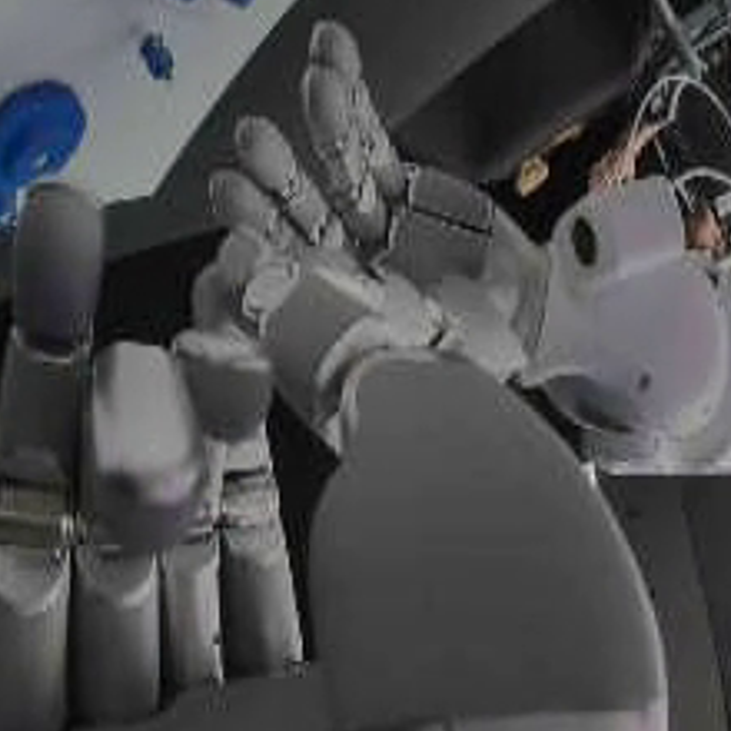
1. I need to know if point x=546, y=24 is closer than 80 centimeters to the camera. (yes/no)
no
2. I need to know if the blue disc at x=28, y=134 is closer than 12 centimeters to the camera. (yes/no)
no
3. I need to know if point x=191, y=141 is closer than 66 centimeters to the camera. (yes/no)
yes
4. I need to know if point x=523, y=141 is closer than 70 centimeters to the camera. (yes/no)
no
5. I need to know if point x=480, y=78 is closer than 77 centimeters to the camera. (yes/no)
no
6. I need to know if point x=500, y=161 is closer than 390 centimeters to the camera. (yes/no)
yes
